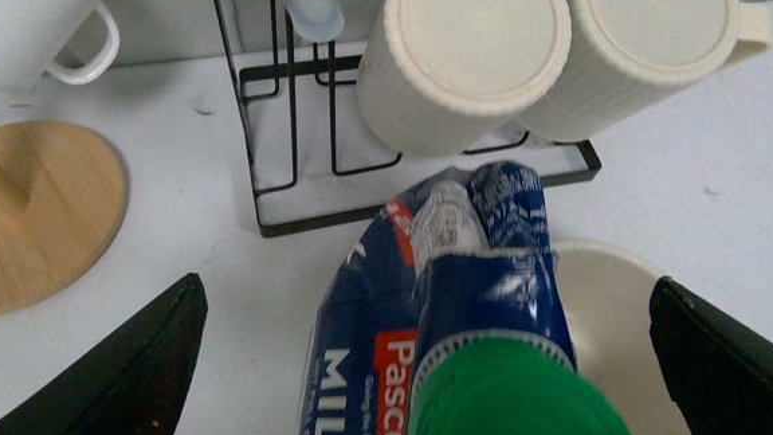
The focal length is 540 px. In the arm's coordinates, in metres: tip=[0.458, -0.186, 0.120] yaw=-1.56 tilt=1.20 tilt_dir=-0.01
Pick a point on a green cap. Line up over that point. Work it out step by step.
Green cap: pixel (524, 428)
Where the gripper would land: (415, 280)
Offset right in the image ≈ 0.012 m
Offset up in the image ≈ -0.029 m
Image right, in the arm's axes = (cos(yaw), sin(yaw)) = (cos(-1.56), sin(-1.56)) = (0.011, -1.000)
Image up, in the arm's axes = (-sin(yaw), cos(yaw)) = (1.000, 0.011)
Move = offset right × image right + offset up × image up = 0.012 × (0.011, -1.000) + (-0.029) × (1.000, 0.011) = (-0.029, -0.012) m
New position = tip + move = (0.458, -0.186) + (-0.029, -0.012) = (0.429, -0.198) m
Distance to move = √((-0.029)² + (-0.012)²) = 0.031 m
Lined up to begin with (within 0.02 m)? 0.031 ≥ 0.02, so no
